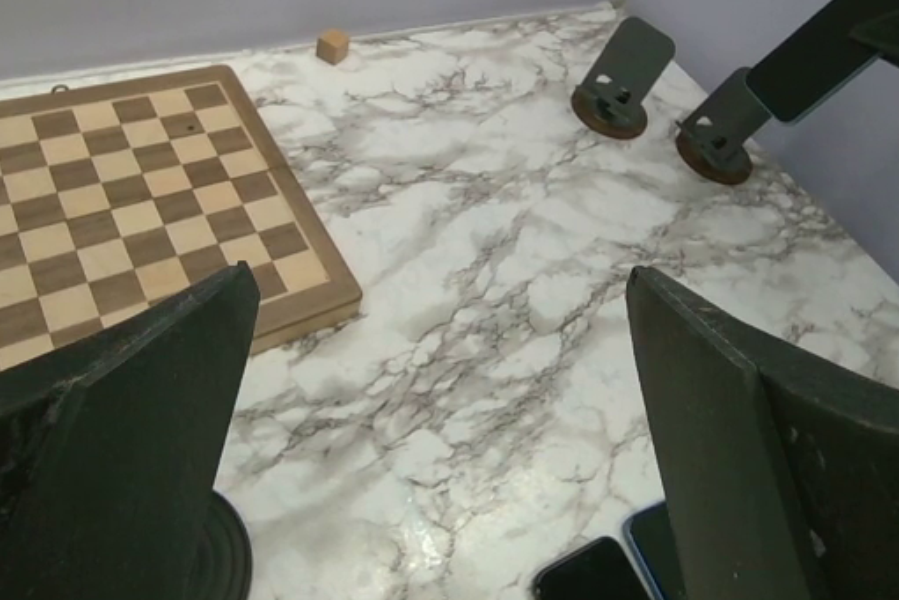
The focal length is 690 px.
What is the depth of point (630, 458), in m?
0.524
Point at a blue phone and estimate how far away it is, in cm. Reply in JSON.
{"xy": [650, 537], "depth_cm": 47.8}
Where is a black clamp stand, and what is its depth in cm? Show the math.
Location: (637, 53)
Edges: (595, 131), (660, 33)
Span in pixels = sqrt((660 - 595)^2 + (131 - 33)^2) = 118 px
Actual span: about 12.7 cm
Depth = focal length * actual span / span in pixels = 690 * 12.7 / 118 = 74.3 cm
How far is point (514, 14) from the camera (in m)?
0.904
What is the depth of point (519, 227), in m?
0.652
